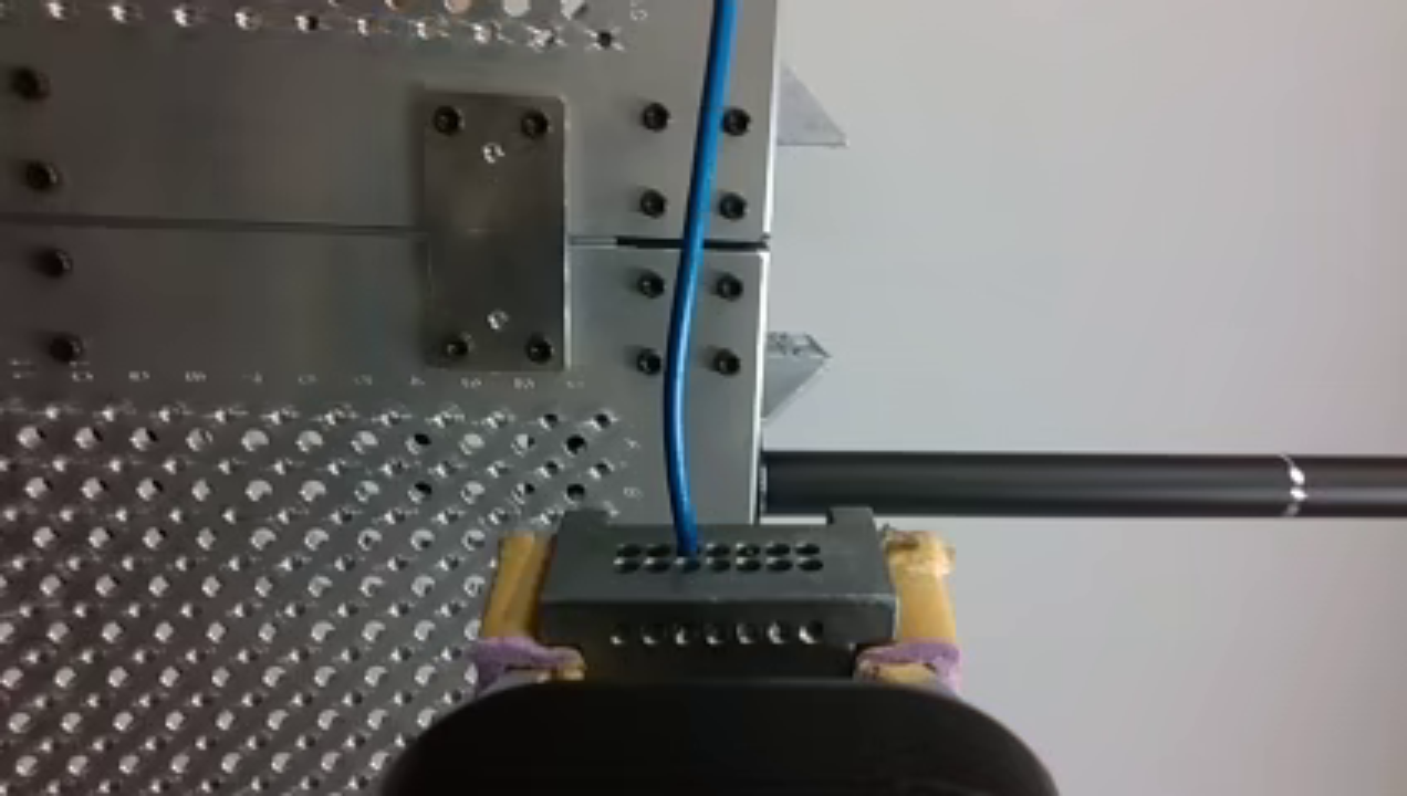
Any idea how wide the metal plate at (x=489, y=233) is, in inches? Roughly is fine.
Something like 2 in.

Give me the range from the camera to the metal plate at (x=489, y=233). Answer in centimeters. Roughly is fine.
The camera is 37 cm from the metal plate at (x=489, y=233).

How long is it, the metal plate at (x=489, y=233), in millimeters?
Estimated 99 mm.

